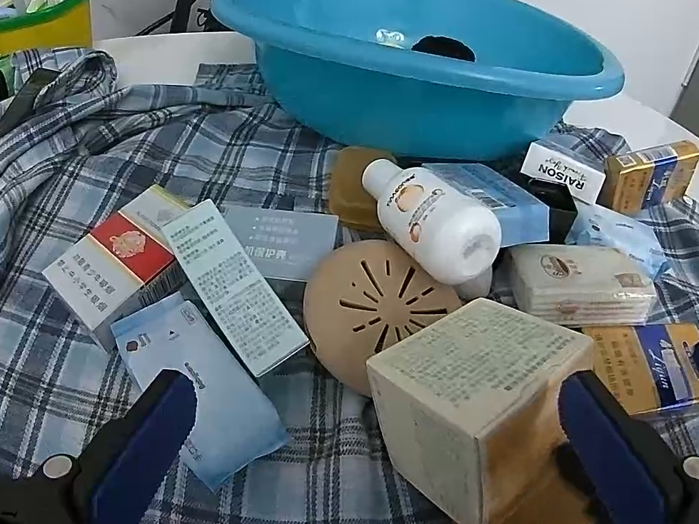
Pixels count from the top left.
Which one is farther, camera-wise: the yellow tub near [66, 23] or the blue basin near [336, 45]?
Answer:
yellow tub
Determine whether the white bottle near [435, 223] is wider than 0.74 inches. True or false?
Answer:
true
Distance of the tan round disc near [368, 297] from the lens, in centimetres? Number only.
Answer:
20.0
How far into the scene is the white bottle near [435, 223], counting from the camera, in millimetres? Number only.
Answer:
185
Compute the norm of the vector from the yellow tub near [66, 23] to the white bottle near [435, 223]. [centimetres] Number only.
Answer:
45.5
